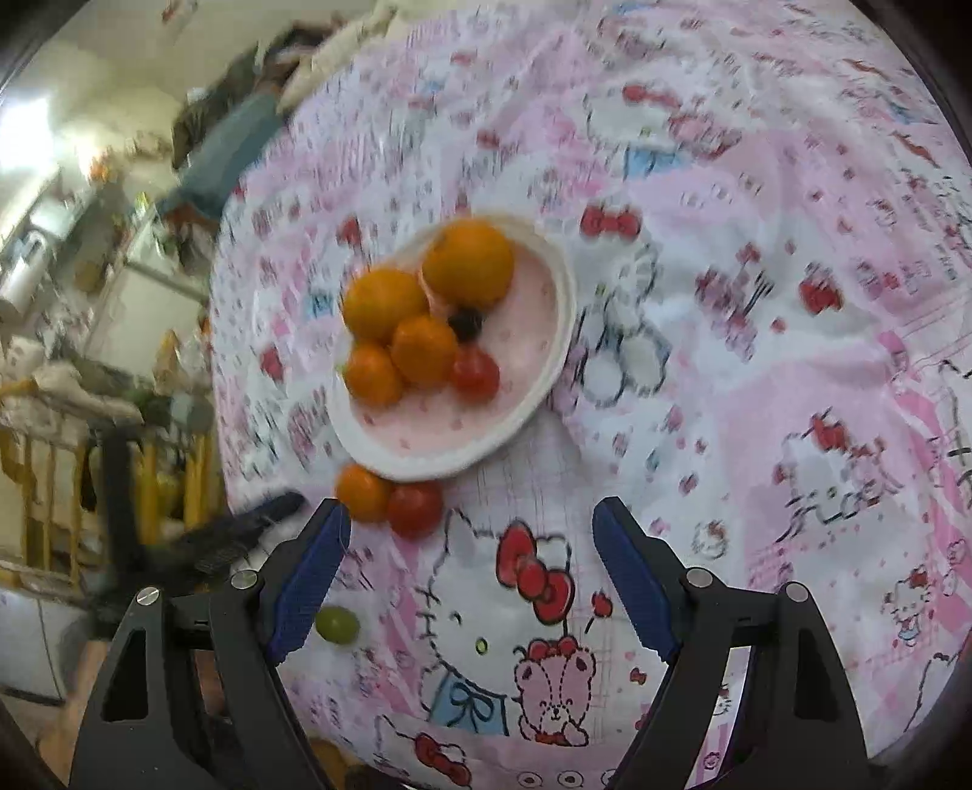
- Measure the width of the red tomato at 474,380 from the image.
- 0.029 m.
